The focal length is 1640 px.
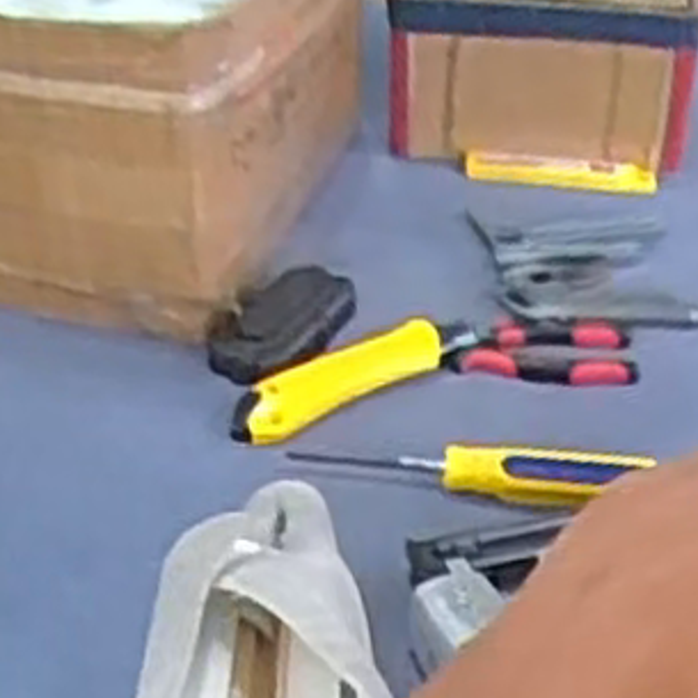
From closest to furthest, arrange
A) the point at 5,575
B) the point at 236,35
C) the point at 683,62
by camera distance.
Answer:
the point at 5,575 → the point at 236,35 → the point at 683,62

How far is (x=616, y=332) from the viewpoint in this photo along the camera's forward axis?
99.0 centimetres

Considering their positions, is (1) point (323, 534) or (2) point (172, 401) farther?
(2) point (172, 401)

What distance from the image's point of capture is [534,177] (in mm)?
1172

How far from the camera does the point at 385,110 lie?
123.6 cm

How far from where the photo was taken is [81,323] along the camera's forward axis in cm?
100.0

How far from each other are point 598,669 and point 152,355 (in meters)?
0.720

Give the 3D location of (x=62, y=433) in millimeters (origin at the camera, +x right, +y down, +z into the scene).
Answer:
(-156, 47, 916)

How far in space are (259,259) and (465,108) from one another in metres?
0.241

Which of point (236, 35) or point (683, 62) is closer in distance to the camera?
point (236, 35)

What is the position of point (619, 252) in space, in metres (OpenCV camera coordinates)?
(0.175, -0.063, 1.059)

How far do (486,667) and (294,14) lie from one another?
71.3 cm

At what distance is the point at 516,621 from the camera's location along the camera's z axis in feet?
0.997

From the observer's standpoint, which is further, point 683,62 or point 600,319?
point 683,62

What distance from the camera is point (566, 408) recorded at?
94.8 cm

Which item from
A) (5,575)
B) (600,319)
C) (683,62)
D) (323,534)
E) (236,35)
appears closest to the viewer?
(323,534)

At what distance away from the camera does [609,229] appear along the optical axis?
1.094 meters

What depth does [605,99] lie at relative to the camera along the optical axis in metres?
1.147

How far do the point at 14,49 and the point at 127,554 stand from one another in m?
0.279

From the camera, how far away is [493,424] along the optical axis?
929 millimetres

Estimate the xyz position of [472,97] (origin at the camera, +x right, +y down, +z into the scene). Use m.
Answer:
(0.086, -0.175, 1.148)

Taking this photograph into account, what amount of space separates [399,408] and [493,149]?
31.3 cm

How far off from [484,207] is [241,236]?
20.8 cm
